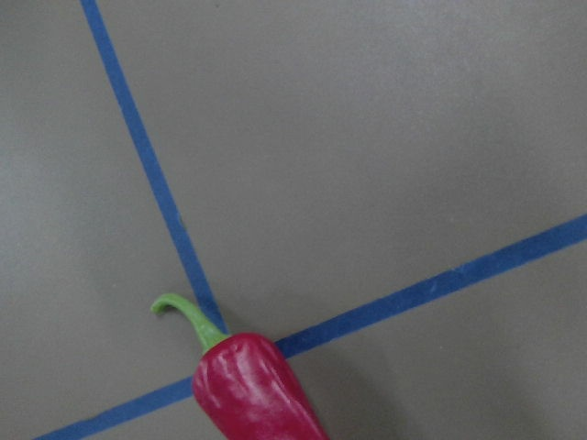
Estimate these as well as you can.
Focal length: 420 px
What's the range from the camera to point (x=271, y=235)? Round it. Write numbers in words.
=> Twenty-two centimetres.
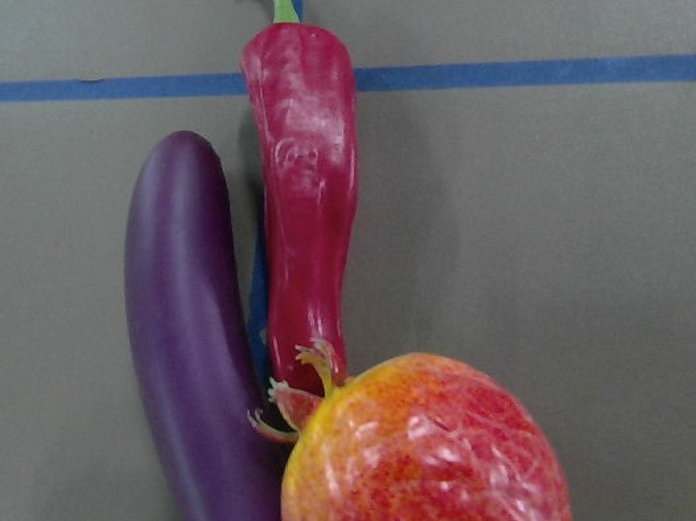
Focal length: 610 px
What's the range from the camera to point (x=503, y=190)? Round it. Write numbers in words.
=> Twenty-two centimetres.
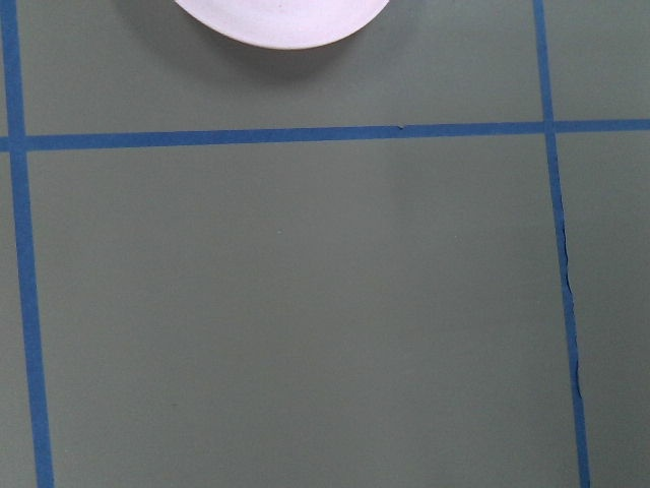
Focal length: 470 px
What's the range from the camera to point (x=593, y=280)? Round it. Write numbers in words.
=> Forty centimetres.
